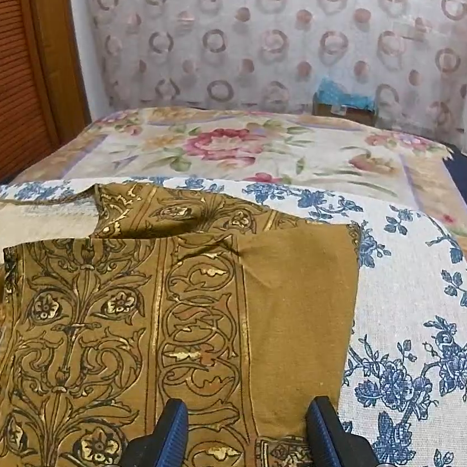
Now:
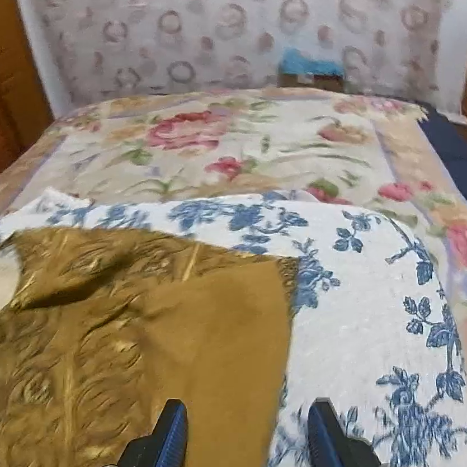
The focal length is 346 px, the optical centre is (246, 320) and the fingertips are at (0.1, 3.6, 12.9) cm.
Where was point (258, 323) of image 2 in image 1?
[334, 267]
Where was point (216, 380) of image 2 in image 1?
[298, 306]
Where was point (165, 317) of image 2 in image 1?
[253, 254]
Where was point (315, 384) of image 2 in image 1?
[377, 322]
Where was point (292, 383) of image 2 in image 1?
[358, 317]
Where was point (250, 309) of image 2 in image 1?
[327, 256]
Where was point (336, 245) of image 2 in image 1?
[386, 227]
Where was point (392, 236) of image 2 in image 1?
[430, 227]
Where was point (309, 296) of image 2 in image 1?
[367, 259]
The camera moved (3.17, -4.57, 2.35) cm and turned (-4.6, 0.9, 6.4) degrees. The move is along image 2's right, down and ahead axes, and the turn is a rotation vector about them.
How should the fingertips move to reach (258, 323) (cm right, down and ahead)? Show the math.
Match in image 1: (334, 267)
Lens distortion: small
Without the rotation = (334, 267) rotated by (4.6, -0.9, -6.4) degrees = (322, 229)
Disparity in y = 229 − 323 = -94 px
Pixels from centre = 229 − 320 = -91 px
Depth = (focal length × move down − pixels from centre × move ahead) / disparity = (346 × (-4.57) − (-91) × 2.35) / (-94) = (-1581.22 − (-213.85)) / (-94) = -1367.37 / (-94) = 14.5 cm
Right of the camera = (x − centre x) × depth / focal length = (258 − 246) × 14.5 / 346 = 0.5 cm
Down from the camera = (y − centre y) × depth / focal length = (323 − 320) × 14.5 / 346 = 0.1 cm
Offset = (right, down, depth) − fingertips = (0.5, 0.1, 14.5) − (0.1, 3.6, 12.9) = (0.4, -3.5, 1.6) cm
Between the fingers? no
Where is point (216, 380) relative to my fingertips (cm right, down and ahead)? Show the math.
Match in image 1: (298, 306)
Lens distortion: small
Without the rotation = (298, 306) rotated by (4.6, -0.9, -6.4) degrees = (289, 273)
Disparity in y = 273 − 380 = -107 px
Pixels from centre = 273 − 320 = -47 px
Depth = (focal length × move down − pixels from centre × move ahead) / disparity = (346 × (-4.57) − (-47) × 2.35) / (-107) = (-1581.22 − (-110.45)) / (-107) = -1470.77 / (-107) = 13.7 cm
Right of the camera = (x − centre x) × depth / focal length = (216 − 246) × 13.7 / 346 = -1.2 cm
Down from the camera = (y − centre y) × depth / focal length = (380 − 320) × 13.7 / 346 = 2.4 cm
Offset = (right, down, depth) − fingertips = (-1.2, 2.4, 13.7) − (0.1, 3.6, 12.9) = (-1.3, -1.2, 0.8) cm
Between the fingers? maybe
